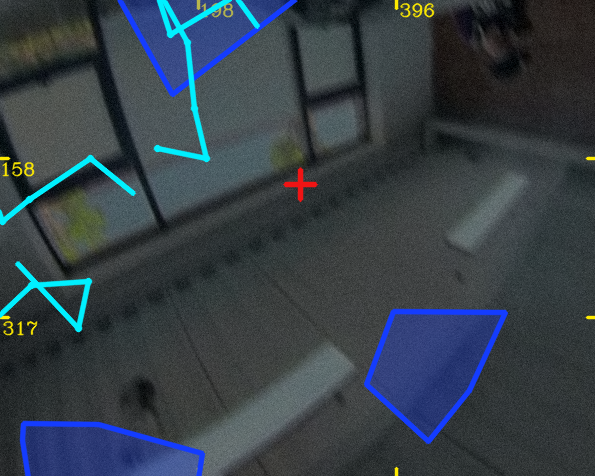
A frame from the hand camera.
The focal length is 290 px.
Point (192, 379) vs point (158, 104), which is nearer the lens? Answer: point (192, 379)
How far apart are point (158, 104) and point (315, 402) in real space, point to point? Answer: around 2.25 meters
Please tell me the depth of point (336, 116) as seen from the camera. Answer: around 3.09 meters
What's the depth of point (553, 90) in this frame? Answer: around 2.19 meters
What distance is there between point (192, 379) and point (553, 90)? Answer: around 4.12 meters
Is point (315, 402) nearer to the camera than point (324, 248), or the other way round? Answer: point (315, 402)
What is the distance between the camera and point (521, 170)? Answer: around 2.77 meters
